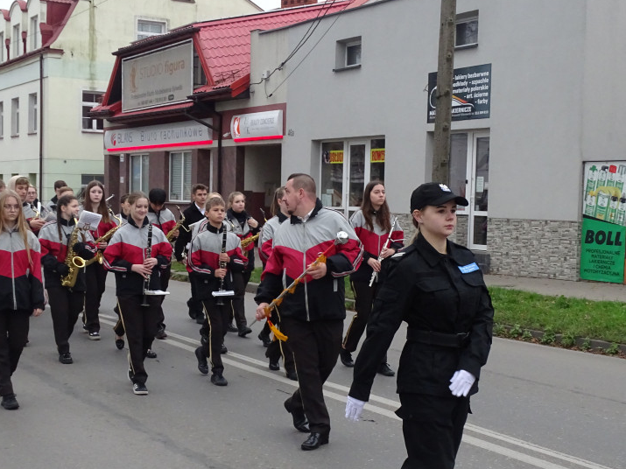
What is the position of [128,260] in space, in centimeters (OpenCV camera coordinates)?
(-176, 25, 849)

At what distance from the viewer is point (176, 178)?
2929 centimetres

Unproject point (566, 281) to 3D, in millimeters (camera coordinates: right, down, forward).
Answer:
(4584, 852, 16323)

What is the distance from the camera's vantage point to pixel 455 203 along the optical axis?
4.15m

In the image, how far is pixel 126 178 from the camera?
1279 inches

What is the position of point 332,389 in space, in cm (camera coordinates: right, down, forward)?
(18, 143, 820)

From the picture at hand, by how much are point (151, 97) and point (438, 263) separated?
26912 millimetres

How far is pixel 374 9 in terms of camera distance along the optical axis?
20.7m

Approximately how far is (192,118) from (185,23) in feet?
49.0

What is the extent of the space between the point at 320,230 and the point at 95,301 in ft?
17.4

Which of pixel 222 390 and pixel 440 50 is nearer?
pixel 222 390

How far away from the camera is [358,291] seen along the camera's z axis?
9094 millimetres

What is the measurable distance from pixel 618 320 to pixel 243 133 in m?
15.3

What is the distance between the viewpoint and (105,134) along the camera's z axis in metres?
33.4

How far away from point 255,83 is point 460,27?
302 inches

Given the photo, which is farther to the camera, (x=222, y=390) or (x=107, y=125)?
(x=107, y=125)

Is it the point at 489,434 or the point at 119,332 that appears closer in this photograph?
the point at 489,434

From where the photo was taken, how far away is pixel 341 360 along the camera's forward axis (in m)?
9.55

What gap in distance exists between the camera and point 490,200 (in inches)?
701

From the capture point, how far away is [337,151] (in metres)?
22.2

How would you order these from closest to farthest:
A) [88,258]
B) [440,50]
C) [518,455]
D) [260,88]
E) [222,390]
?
1. [518,455]
2. [222,390]
3. [88,258]
4. [440,50]
5. [260,88]

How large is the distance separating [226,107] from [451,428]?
22.8 meters

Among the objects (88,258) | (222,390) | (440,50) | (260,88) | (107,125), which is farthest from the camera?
(107,125)
